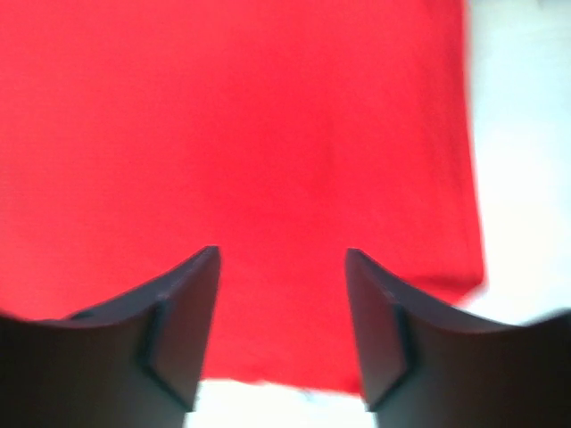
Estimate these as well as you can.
(1) I want to know how far the spot at pixel column 426, row 276 is from the camera. Give it in meters. No need to be exact.
Solution: Around 0.29 m
(2) I want to know how far the spot at pixel column 163, row 281 is from the camera. Give it in meters. No need to be exact.
Solution: Around 0.10 m
(3) I want to know how far the spot at pixel column 388, row 376 is from the camera. Give it in meters. No need to be exact.
Solution: Around 0.08 m
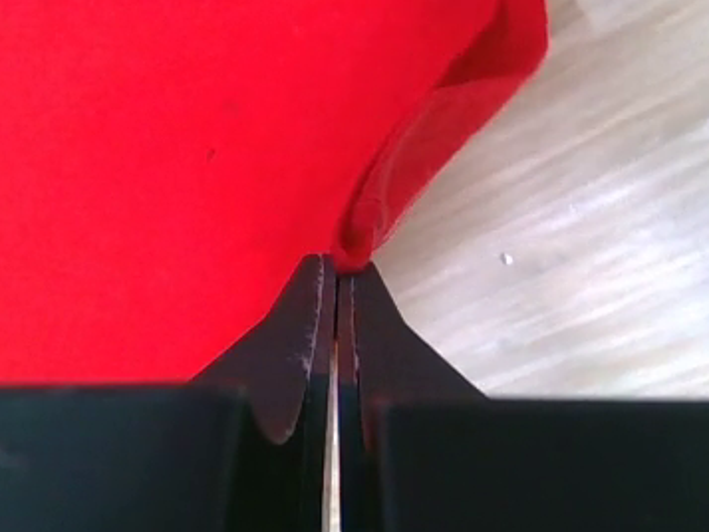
(4) I want to know how far the spot at pixel column 505, row 368 is from the camera. Give it in meters. No need to be exact.
Solution: Around 0.29 m
(5) I want to know how far the spot at pixel column 547, row 159 is from the camera. Give it in meters. No need to be exact.
Solution: Around 0.26 m
(6) I want to know how far the spot at pixel column 531, row 314 is from the camera. Give it in meters. No need to be exact.
Solution: Around 0.28 m
